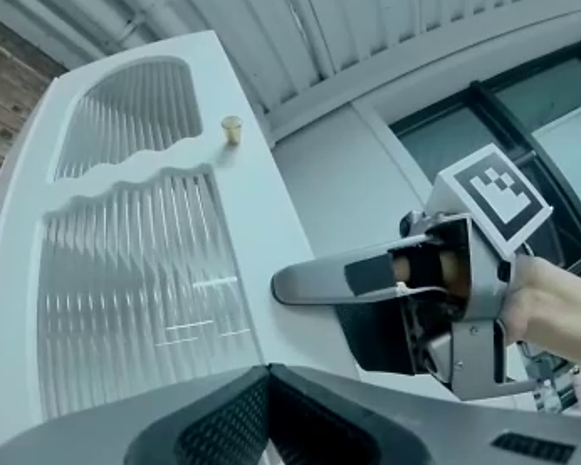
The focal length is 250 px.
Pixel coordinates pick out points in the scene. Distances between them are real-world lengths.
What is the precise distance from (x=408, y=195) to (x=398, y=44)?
3.701ft

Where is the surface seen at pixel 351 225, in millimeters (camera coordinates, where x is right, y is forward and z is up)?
(332, 1368, 38)

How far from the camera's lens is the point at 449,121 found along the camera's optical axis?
68.66 inches

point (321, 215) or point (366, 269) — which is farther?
point (321, 215)

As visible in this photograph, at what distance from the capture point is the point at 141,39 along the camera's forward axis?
736mm

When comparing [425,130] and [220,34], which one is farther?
[425,130]

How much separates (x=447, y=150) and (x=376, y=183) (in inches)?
30.88

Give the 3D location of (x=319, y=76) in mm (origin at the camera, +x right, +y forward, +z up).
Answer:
(215, 1592, 1061)

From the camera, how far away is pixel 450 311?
0.147m

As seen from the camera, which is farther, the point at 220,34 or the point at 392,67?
the point at 392,67

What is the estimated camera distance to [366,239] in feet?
4.314

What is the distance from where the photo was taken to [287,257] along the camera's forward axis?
0.160m

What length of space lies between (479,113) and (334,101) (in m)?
1.182

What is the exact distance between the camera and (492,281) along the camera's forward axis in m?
0.124

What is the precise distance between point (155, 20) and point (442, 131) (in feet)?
6.299

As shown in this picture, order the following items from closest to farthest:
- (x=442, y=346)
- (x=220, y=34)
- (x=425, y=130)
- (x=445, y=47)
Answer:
1. (x=442, y=346)
2. (x=220, y=34)
3. (x=445, y=47)
4. (x=425, y=130)

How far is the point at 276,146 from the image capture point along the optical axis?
1725 mm

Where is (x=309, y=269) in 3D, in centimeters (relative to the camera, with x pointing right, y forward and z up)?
(1.1, 14.7, -2.2)

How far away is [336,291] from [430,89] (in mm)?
2022

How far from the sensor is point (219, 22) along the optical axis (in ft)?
3.520

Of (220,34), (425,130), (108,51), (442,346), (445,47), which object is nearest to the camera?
(442,346)

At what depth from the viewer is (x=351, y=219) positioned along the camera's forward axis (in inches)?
54.24

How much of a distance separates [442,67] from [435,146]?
55.2 centimetres
